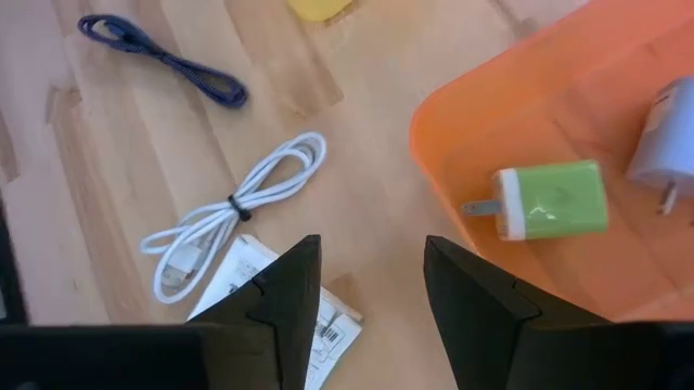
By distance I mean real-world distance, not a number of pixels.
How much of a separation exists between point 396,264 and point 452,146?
7.0 centimetres

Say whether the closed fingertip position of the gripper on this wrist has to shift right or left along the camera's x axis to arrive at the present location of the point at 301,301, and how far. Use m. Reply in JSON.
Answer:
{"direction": "left", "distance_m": 0.020}

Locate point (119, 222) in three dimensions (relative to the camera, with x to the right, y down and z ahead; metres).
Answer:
(-0.156, 0.018, 0.242)

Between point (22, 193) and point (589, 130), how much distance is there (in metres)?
0.385

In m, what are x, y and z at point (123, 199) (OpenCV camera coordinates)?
(-0.155, 0.003, 0.244)

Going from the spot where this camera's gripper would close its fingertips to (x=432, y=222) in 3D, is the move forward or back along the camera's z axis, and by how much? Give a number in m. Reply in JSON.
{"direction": "forward", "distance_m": 0.080}

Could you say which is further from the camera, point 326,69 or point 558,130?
point 326,69

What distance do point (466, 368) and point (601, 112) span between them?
16.1 cm

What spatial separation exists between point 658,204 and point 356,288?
0.498 ft

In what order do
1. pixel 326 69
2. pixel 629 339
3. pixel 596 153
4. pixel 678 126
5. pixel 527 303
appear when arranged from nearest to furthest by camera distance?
pixel 629 339
pixel 527 303
pixel 678 126
pixel 596 153
pixel 326 69

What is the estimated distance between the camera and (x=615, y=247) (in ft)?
0.544

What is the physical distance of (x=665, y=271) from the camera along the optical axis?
0.524 ft

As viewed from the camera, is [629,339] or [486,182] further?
[486,182]

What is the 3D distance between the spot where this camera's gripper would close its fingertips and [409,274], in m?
0.086

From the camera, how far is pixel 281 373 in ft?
0.207

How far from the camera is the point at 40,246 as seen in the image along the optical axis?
25.8 centimetres

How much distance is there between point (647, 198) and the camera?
16.5 cm

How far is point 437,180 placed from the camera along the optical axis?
0.190 metres

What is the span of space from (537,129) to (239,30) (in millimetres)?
196

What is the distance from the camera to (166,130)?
0.242 m

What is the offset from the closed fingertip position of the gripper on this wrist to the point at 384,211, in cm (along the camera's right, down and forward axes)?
(1.1, -1.0, 8.7)

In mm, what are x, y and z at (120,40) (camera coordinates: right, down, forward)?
(-164, -113, 254)

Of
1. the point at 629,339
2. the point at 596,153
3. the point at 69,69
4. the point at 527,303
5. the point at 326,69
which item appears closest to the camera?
the point at 629,339

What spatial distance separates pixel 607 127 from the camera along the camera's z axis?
0.173 metres

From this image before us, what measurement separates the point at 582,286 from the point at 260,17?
0.245 meters

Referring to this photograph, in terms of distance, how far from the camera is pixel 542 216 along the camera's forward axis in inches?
5.73
